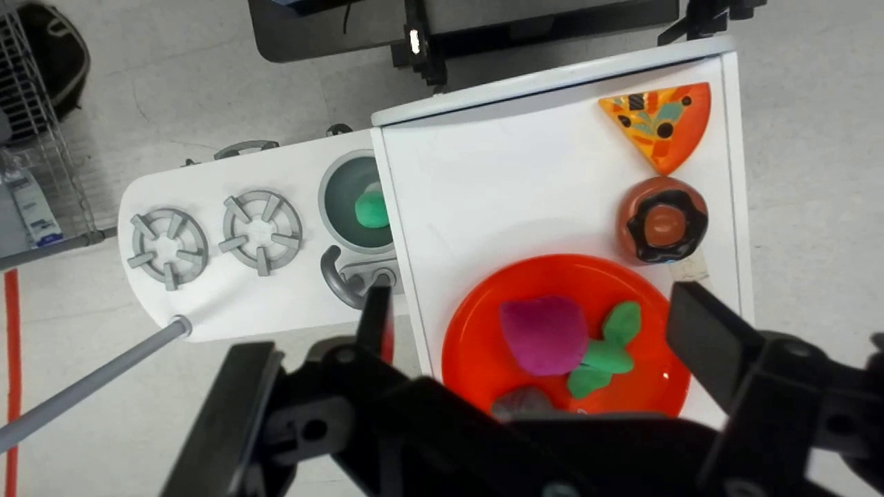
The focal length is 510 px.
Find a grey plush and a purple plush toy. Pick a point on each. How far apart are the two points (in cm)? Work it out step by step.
Grey plush: at (524, 402), depth ~ 37.9 cm
Purple plush toy: at (545, 334), depth ~ 35.5 cm
Difference in the image plane ~ 5.6 cm
Depth difference = 37.9 - 35.5 = 2.4 cm
Total distance = sqrt(difference in the image plane**2 + depth difference**2) = sqrt(5.6**2 + 2.4**2) = 6.1 cm
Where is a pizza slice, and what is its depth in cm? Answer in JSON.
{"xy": [666, 124], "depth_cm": 33.5}
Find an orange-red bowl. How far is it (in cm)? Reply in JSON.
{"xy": [469, 304], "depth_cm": 38.7}
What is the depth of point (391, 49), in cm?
109.6
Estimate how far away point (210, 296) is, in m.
0.86
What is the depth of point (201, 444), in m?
0.09
